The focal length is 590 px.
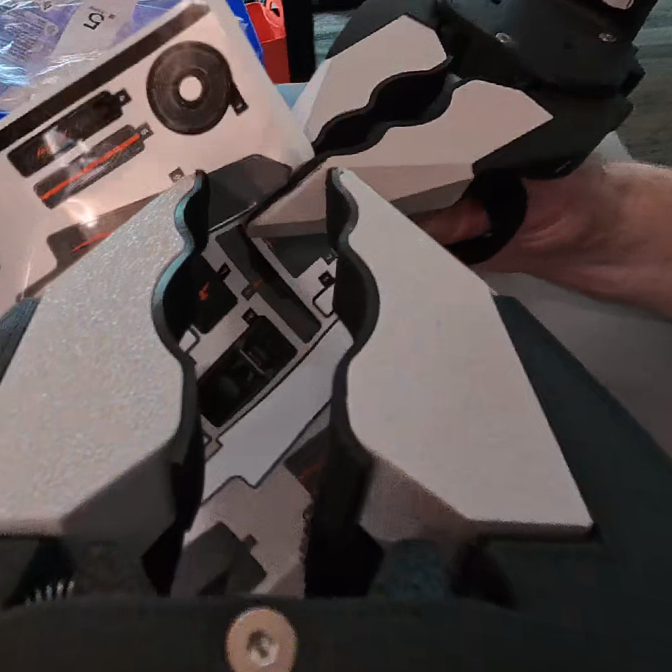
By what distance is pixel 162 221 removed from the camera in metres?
0.106

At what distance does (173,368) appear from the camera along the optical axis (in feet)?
0.263

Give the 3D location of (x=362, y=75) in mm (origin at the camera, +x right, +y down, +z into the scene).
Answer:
(8, -80, 172)

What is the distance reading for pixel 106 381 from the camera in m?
0.078

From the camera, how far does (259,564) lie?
11.53 inches

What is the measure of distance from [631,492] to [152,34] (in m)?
0.137

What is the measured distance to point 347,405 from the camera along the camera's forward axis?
0.078m

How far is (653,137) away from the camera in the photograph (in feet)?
5.662

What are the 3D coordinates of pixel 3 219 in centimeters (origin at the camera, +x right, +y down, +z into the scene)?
(-8.6, -3.0, 14.0)

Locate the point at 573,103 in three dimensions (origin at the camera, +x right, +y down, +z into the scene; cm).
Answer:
(7.4, -7.6, 18.8)

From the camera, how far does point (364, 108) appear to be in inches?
6.47

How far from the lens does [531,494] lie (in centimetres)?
7.2

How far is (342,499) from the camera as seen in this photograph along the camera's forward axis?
82 mm
